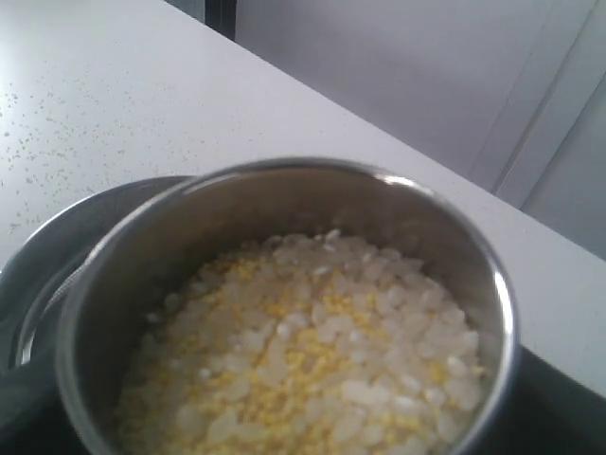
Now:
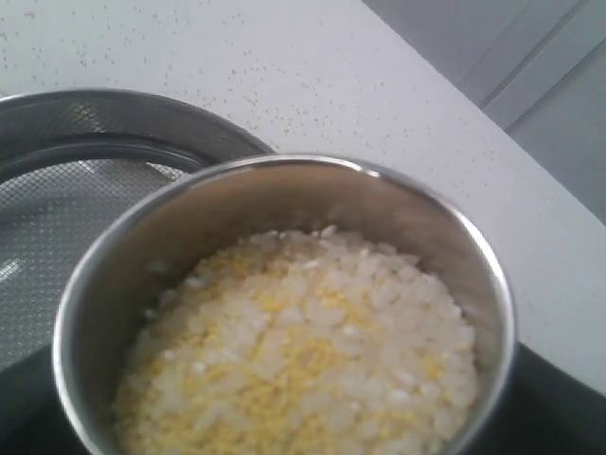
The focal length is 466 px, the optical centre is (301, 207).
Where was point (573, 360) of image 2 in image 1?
[556, 349]
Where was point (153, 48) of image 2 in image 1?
[202, 163]
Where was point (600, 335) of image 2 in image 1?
[581, 330]
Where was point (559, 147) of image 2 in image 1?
[573, 215]
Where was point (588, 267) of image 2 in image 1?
[565, 280]
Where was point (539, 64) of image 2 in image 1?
[532, 147]
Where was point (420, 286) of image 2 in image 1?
moved
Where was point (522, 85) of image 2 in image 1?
[523, 167]
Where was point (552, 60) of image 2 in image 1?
[542, 141]
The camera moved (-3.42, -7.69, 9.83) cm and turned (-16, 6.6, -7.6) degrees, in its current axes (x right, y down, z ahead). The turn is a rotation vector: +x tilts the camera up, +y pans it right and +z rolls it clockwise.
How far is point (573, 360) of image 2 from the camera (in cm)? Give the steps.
Same point in image 1: (556, 349)
Lens distortion: small
Corrected for the turn = (556, 349) rotated by (16, -6.6, 7.6) degrees = (469, 237)
Shift in y = 237 - 360 = -123 px
Pixels from centre = 237 - 207 = 30 px
Depth = (focal length · move down - pixels from centre · move ahead) / shift = (466 · (-7.69) - 30 · 9.83) / (-123) = (-3583.54 - 294.9) / (-123) = -3878.44 / (-123) = 31.5 cm
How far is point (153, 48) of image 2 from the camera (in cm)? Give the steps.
Same point in image 1: (202, 163)
Lens distortion: small
Corrected for the turn = (202, 163) rotated by (16, -6.6, 7.6) degrees = (151, 2)
Shift in y = 2 - 48 = -46 px
Pixels from centre = 2 - 207 = -205 px
Depth = (focal length · move down - pixels from centre · move ahead) / shift = (466 · (-7.69) - (-205) · 9.83) / (-46) = (-3583.54 - (-2015.15)) / (-46) = -1568.39 / (-46) = 34.1 cm
